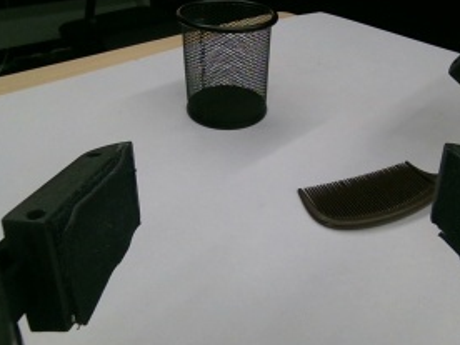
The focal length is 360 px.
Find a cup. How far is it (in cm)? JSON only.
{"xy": [217, 109], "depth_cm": 34.1}
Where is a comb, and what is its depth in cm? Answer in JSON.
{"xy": [365, 200], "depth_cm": 28.0}
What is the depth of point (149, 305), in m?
0.205
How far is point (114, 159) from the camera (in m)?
0.086
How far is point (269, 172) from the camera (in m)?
0.305
